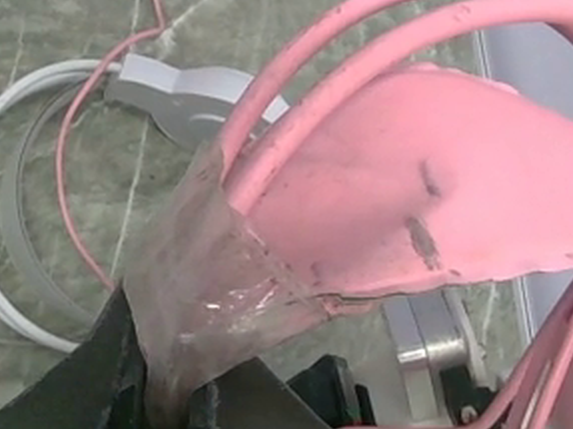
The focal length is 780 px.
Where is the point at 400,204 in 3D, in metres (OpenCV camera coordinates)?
(0.015, -0.001, 0.105)

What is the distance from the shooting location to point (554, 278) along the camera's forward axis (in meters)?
0.796

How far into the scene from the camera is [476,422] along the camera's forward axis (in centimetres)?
25.5

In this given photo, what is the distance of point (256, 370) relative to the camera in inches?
4.02

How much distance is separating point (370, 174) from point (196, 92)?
37.5cm

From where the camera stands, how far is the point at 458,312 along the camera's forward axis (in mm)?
263

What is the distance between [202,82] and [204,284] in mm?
385

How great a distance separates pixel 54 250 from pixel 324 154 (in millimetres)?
396

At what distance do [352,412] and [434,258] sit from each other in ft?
0.652

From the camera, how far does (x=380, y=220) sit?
0.104 metres

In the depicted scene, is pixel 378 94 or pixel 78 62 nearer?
pixel 378 94

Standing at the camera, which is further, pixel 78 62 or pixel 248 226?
pixel 78 62

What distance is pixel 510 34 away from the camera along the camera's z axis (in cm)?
85.8

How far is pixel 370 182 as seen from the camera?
4.28 inches

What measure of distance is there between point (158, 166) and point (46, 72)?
0.379 ft

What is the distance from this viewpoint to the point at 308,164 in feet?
0.371

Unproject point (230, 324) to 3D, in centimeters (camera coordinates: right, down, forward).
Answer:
(-0.7, 1.4, 9.9)

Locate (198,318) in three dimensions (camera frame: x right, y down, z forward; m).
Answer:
(-0.011, 0.013, 0.100)

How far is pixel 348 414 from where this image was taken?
0.933 feet
